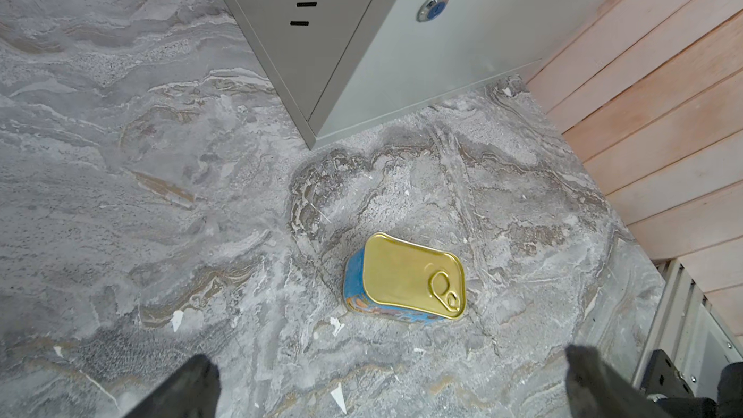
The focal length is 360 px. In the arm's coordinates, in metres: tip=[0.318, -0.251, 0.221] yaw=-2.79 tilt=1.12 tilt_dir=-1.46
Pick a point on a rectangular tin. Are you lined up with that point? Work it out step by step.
Rectangular tin: pixel (403, 273)
Spot straight below the gripper: (248, 406)
Offset right in the picture ≈ 0.098 m
Offset up in the picture ≈ 0.088 m
Picture right, in the arm's axes = (cos(yaw), sin(yaw)) = (cos(-2.79), sin(-2.79)) = (-0.939, -0.344)
Picture up, in the arm's axes = (-sin(yaw), cos(yaw)) = (0.344, -0.939)
Move = offset right · picture right + offset up · picture up = 0.098 · (-0.939, -0.344) + 0.088 · (0.344, -0.939) = (-0.062, -0.116) m
Goal = tip + move = (0.318, -0.251) + (-0.062, -0.116) = (0.256, -0.367) m
Length of the move = √((-0.062)² + (-0.116)²) = 0.132 m
Lined up (within 0.02 m)? 0.132 ≥ 0.02, so no
